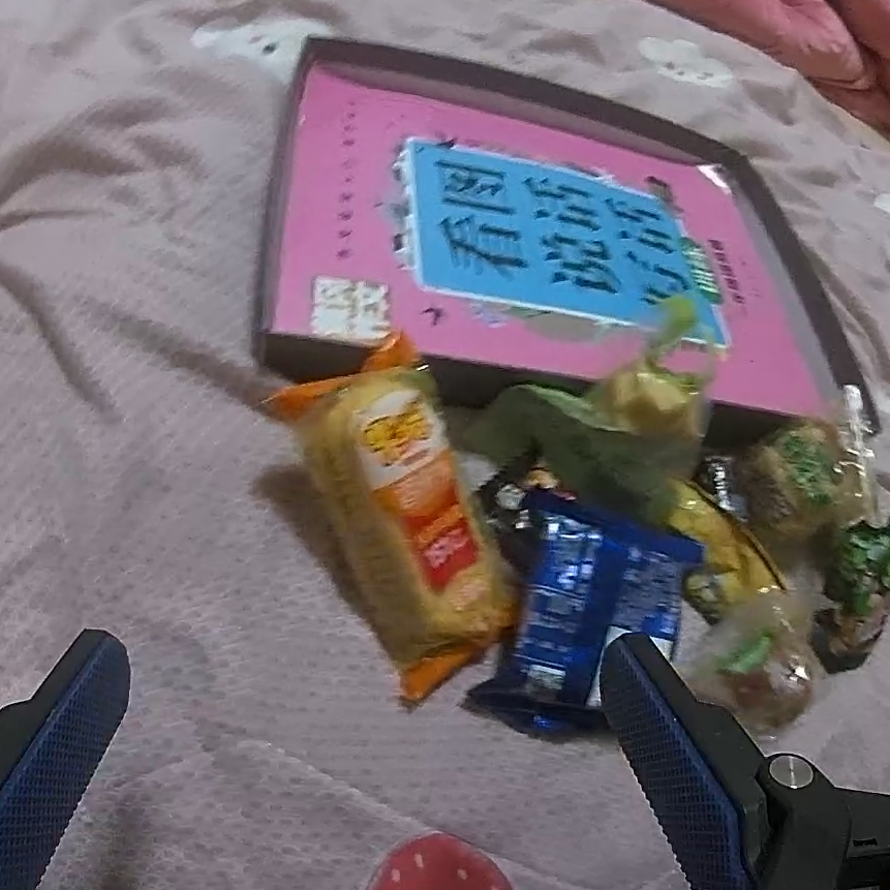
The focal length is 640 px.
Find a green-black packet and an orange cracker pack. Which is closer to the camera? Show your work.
Green-black packet: at (864, 573), depth ≈ 19.3 cm
Orange cracker pack: at (405, 518), depth ≈ 17.2 cm
Depths: 17.2 < 19.3
Closer: orange cracker pack
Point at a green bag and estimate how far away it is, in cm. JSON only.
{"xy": [600, 428], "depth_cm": 19.9}
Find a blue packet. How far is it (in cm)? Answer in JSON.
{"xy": [590, 603], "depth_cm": 17.7}
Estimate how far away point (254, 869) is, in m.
0.157
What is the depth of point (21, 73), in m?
0.261
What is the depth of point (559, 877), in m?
0.167
